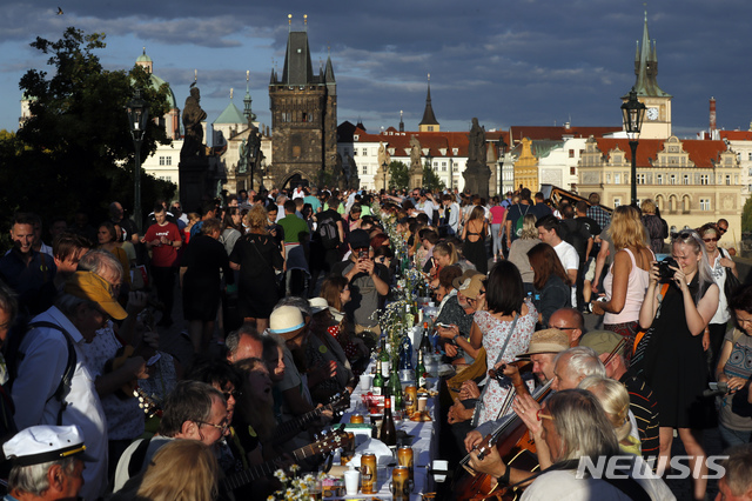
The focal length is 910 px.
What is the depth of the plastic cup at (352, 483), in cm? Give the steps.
Edge pixels: (351, 469), (352, 495)
Actual size: about 11.8 cm
Size in the image = sqrt((352 - 351)^2 + (495 - 469)^2) = 26 px
Depth = focal length * actual size / size in the image = 910 * 11.8 / 26 = 413.0 cm
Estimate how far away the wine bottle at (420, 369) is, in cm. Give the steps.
Edge pixels: (421, 349), (420, 387)
Actual size: about 27.7 cm
Size in the image = sqrt((421 - 420)^2 + (387 - 349)^2) = 38 px
Depth = focal length * actual size / size in the image = 910 * 27.7 / 38 = 663.3 cm
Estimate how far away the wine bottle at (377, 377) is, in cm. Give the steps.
Edge pixels: (379, 359), (377, 395)
Actual size: about 24.2 cm
Size in the image = sqrt((379 - 377)^2 + (395 - 359)^2) = 36 px
Depth = focal length * actual size / size in the image = 910 * 24.2 / 36 = 611.7 cm
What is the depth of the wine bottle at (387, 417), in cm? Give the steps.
Edge pixels: (386, 391), (386, 445)
Actual size: about 30.6 cm
Size in the image = 445 - 391 = 54 px
Depth = focal length * actual size / size in the image = 910 * 30.6 / 54 = 515.7 cm
